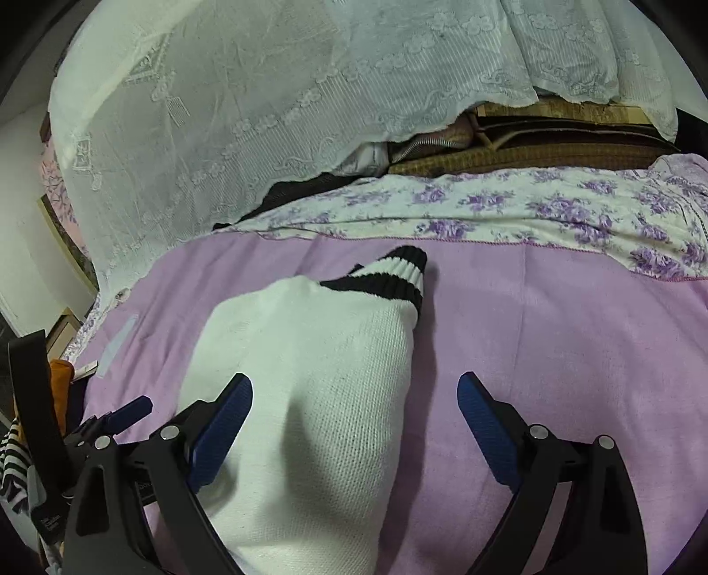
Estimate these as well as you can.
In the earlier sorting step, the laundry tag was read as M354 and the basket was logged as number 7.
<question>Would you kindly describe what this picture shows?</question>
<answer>A dark gripper with blue pads is near a white knitted item with a black-and-white striped edge, on lilac fabric with a floral border, with a white lacy cloth behind it.</answer>
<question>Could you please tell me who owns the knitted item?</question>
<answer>Sorry, the photo can't show that.</answer>
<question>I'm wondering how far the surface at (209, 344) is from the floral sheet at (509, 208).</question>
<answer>31.9 cm</answer>
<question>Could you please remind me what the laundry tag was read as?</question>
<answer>The laundry tag was read as M354.</answer>
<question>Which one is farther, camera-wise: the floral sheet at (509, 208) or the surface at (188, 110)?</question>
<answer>the surface at (188, 110)</answer>
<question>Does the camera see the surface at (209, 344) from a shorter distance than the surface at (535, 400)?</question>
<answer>no</answer>
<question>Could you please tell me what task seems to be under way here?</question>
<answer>The gripper seems to be handling a white knitted garment on a bed-like surface.</answer>
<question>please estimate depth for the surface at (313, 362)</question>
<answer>15.5 cm</answer>
